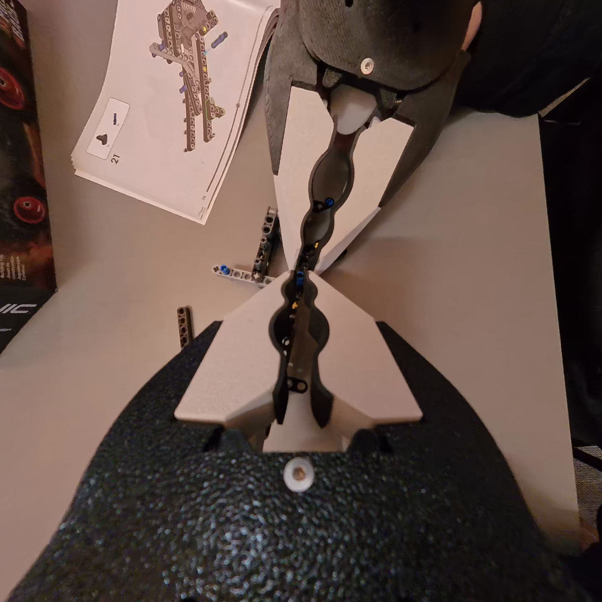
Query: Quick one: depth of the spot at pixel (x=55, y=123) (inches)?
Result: Approximately 9 in.
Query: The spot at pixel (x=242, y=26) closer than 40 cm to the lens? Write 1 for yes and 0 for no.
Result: 1
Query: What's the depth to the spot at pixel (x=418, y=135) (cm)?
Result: Approximately 13 cm.
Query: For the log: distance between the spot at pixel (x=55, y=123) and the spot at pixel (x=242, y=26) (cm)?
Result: Approximately 19 cm.
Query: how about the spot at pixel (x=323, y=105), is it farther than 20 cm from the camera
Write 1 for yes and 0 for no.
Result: 0
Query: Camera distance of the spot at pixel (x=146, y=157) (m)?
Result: Approximately 0.22 m.
